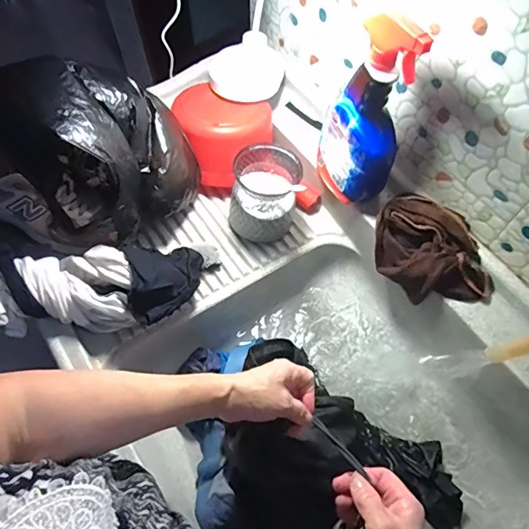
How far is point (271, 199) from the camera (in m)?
0.634
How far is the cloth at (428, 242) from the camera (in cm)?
62.7
